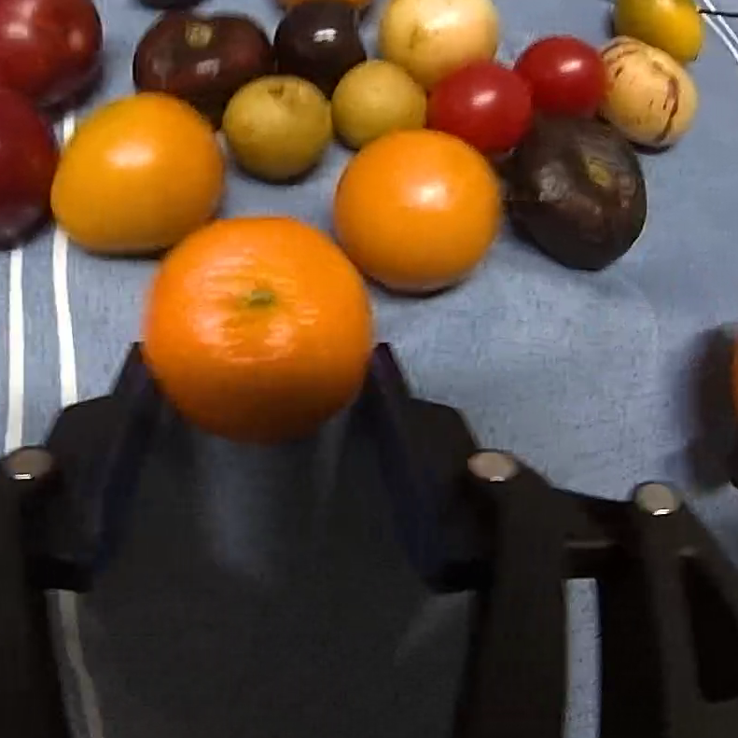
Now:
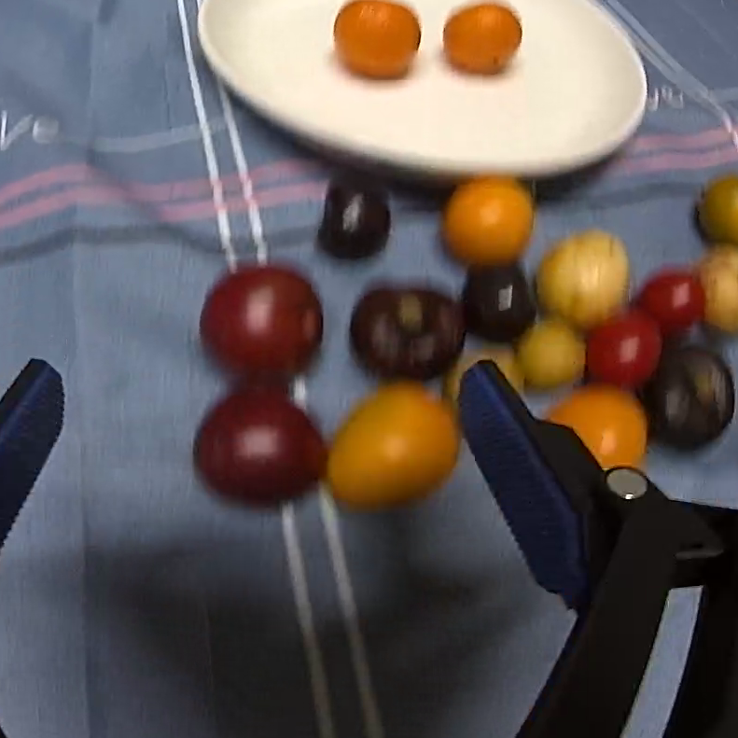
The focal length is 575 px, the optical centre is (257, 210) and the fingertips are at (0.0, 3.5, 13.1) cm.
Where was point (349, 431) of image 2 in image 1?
[81, 137]
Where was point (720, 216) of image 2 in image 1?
[637, 11]
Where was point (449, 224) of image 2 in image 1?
out of view
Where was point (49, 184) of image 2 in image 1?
out of view
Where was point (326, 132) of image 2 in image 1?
out of view
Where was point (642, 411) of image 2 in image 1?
[498, 179]
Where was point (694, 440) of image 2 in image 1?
[585, 260]
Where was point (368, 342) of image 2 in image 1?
[144, 63]
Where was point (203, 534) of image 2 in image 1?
out of view
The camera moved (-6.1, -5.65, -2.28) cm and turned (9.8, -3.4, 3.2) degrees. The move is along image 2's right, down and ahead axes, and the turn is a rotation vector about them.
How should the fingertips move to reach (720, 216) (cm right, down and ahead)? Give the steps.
Match in image 1: (637, 11)
Lens distortion: too large to triangulate
Estimated depth ~ 20.4 cm
Right of the camera ~ 21.7 cm
Down from the camera ~ 0.3 cm
Offset = (right, down, depth) - fingertips = (21.7, 0.3, 20.4) - (0.0, 3.5, 13.1) = (21.7, -3.2, 7.3) cm
Is that point where the fingertips would close? no
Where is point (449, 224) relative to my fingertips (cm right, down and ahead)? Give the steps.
Match in image 1: out of view, so can't triangulate
Estimated depth ~ 21.4 cm
Right of the camera ~ 7.4 cm
Down from the camera ~ 0.5 cm
Offset = (right, down, depth) - fingertips = (7.4, 0.5, 21.4) - (0.0, 3.5, 13.1) = (7.4, -3.0, 8.3) cm
Is that point where the fingertips would close? no
